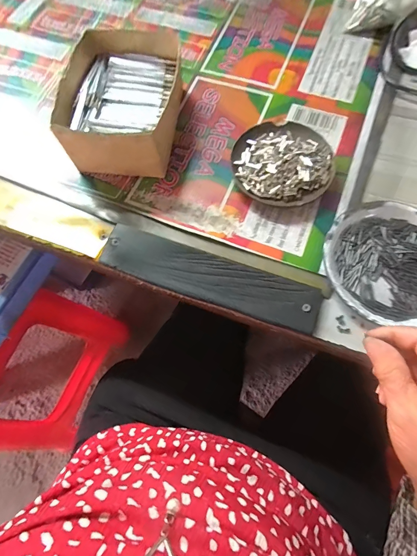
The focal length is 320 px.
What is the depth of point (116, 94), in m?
0.343
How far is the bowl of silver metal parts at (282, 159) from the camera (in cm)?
37.0
